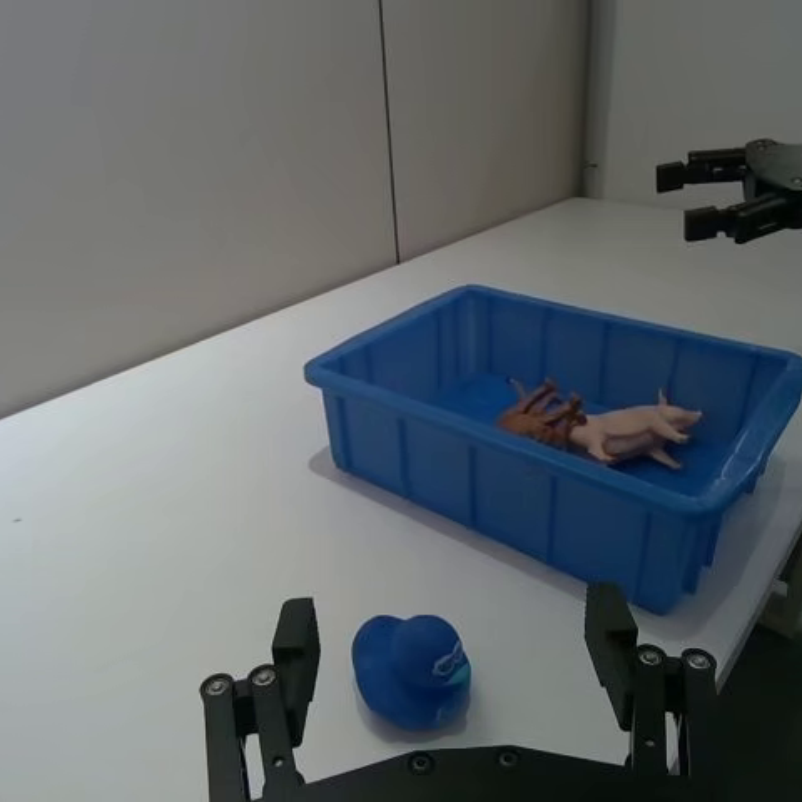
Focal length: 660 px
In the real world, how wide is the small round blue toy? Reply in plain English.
Around 46mm across.

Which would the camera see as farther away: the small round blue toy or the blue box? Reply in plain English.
The more distant is the blue box.

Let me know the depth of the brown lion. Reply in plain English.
About 390mm from the camera.

